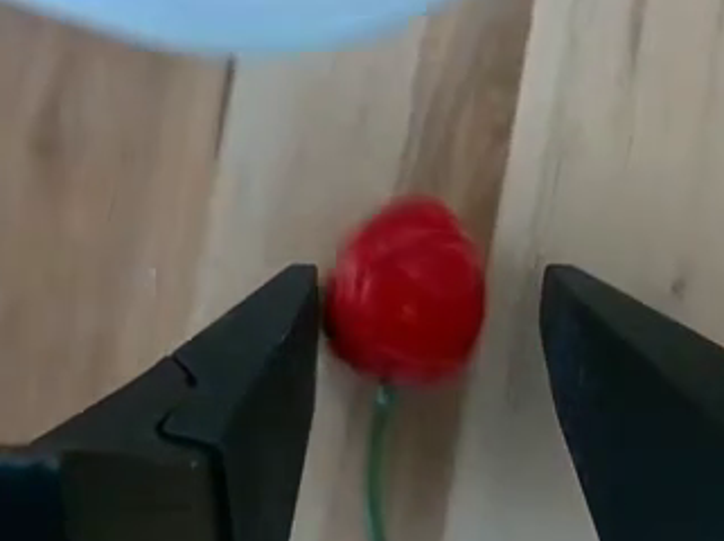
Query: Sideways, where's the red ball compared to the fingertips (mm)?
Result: left 6
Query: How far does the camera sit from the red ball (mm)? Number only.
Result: 103
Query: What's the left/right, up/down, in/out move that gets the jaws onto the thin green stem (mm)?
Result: left 9 / down 15 / back 3
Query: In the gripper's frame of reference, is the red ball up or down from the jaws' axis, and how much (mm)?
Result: up 5
